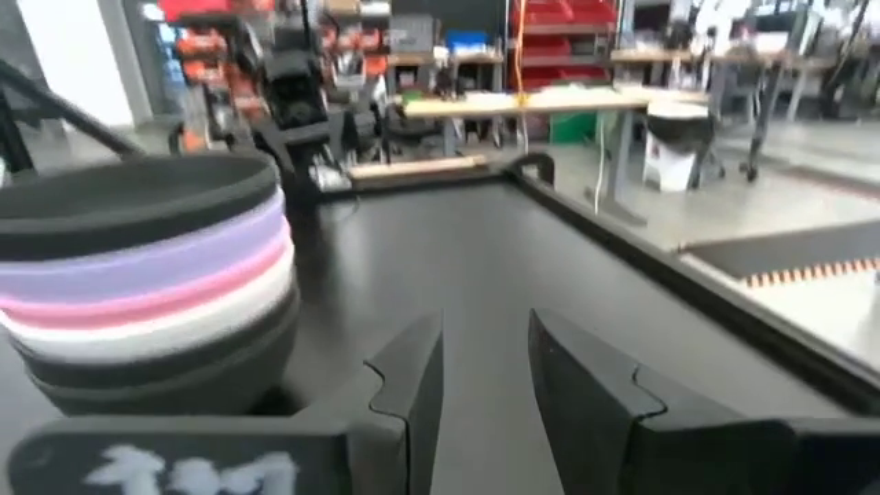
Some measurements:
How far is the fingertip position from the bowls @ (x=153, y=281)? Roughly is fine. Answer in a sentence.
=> The bowls @ (x=153, y=281) lies roughly 17 cm from the fingertips.
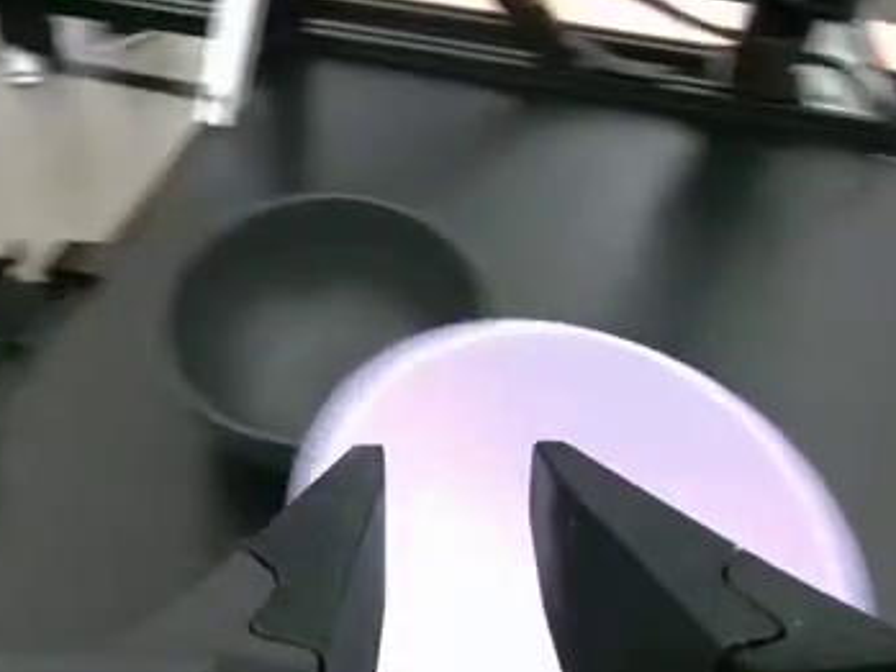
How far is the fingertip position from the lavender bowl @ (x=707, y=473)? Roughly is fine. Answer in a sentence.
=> The lavender bowl @ (x=707, y=473) lies roughly 17 cm from the fingertips.
